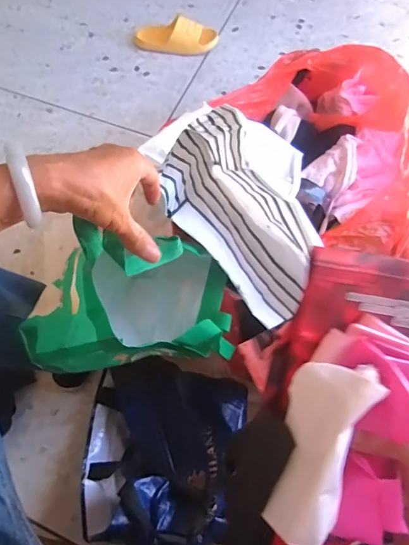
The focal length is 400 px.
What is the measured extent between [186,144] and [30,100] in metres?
0.80

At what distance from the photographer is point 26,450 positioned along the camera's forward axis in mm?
759

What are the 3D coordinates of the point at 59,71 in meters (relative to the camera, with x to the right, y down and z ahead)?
(-0.445, -0.614, 1.194)

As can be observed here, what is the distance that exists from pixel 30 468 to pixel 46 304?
0.44 metres

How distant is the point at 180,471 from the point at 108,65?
1146 mm

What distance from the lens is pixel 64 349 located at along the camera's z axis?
0.45 metres

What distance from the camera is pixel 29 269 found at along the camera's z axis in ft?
3.10

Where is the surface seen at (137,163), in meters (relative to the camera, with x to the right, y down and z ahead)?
(-0.057, -0.092, 0.332)

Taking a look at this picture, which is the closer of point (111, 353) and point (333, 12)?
point (111, 353)

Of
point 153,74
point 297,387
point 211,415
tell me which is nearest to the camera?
point 297,387

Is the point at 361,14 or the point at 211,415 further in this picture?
the point at 361,14

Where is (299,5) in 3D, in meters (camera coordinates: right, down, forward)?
(0.321, -0.906, 1.356)

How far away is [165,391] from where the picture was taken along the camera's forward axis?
0.71 metres

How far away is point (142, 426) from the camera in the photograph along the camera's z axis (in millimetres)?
704

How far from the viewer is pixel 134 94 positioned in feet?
3.73

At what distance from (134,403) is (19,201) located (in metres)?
0.54

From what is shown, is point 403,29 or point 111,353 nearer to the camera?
point 111,353

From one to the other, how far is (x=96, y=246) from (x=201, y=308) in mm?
228

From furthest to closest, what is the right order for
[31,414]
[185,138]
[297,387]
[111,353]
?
1. [31,414]
2. [185,138]
3. [111,353]
4. [297,387]

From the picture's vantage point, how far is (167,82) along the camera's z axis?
1.19 m

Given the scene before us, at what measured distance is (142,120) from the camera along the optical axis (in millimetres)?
1149

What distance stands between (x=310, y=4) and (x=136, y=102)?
72.9 centimetres

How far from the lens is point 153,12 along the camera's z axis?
4.336 feet
